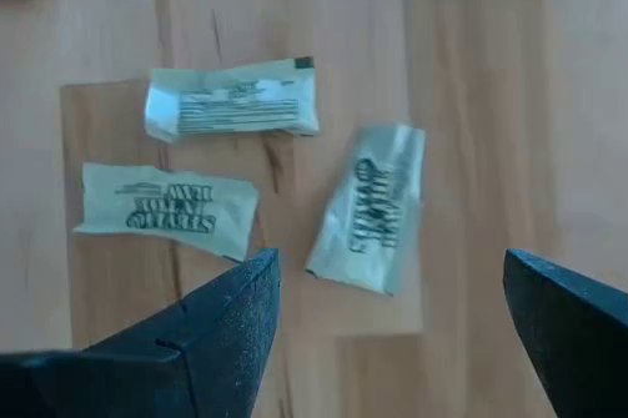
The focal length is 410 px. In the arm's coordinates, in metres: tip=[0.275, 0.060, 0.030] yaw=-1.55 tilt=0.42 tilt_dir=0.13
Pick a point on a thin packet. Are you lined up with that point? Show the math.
Thin packet: at (366, 245)
Going straight down, the gripper lands at: (393, 251)
Gap right in the picture ~ -0.010 m
Gap up in the picture ~ 0.002 m
Picture right, in the arm's axes = (cos(yaw), sin(yaw)) = (cos(-1.55), sin(-1.55)) = (0.021, -1.000)
Picture up, in the arm's axes = (-sin(yaw), cos(yaw)) = (1.000, 0.021)
Move = gap right * picture right + gap up * picture up = -0.010 * (0.021, -1.000) + 0.002 * (1.000, 0.021) = (0.002, 0.010) m
Target = tip + move = (0.275, 0.060) + (0.002, 0.010) = (0.277, 0.070) m
Length of the move = sqrt(0.002**2 + 0.010**2) = 0.010 m
Lined up (within 0.02 m)? 0.010 < 0.02, so yes
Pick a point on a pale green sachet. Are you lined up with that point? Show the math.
Pale green sachet: at (255, 97)
Going straight down, the gripper lands at: (393, 251)
Gap right in the picture ~ -0.049 m
Gap up in the picture ~ 0.055 m
Picture right, in the arm's axes = (cos(yaw), sin(yaw)) = (cos(-1.55), sin(-1.55)) = (0.021, -1.000)
Picture up, in the arm's axes = (-sin(yaw), cos(yaw)) = (1.000, 0.021)
Move = gap right * picture right + gap up * picture up = -0.049 * (0.021, -1.000) + 0.055 * (1.000, 0.021) = (0.054, 0.050) m
Target = tip + move = (0.275, 0.060) + (0.054, 0.050) = (0.329, 0.110) m
Length of the move = sqrt(0.054**2 + 0.050**2) = 0.074 m
Lined up (within 0.02 m)? 0.074 >= 0.02, so no
